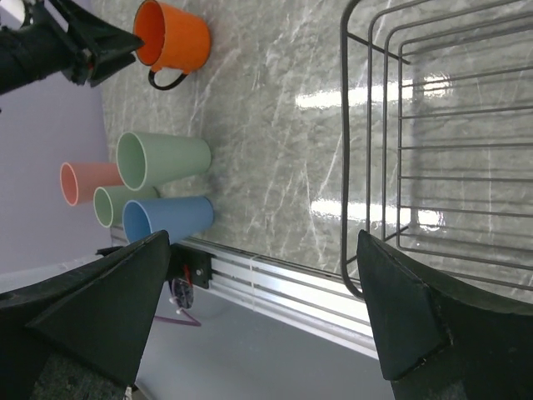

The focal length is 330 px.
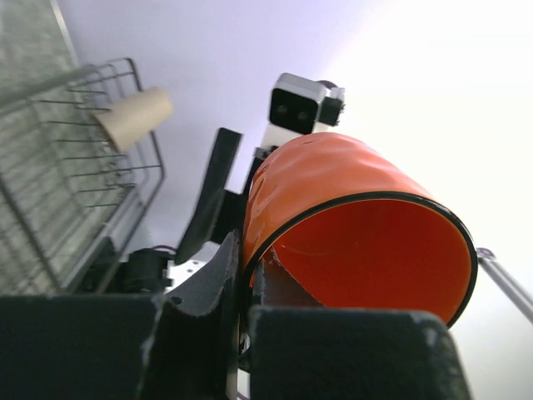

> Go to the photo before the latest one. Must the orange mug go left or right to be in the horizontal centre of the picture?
right
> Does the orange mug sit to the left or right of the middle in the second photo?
right
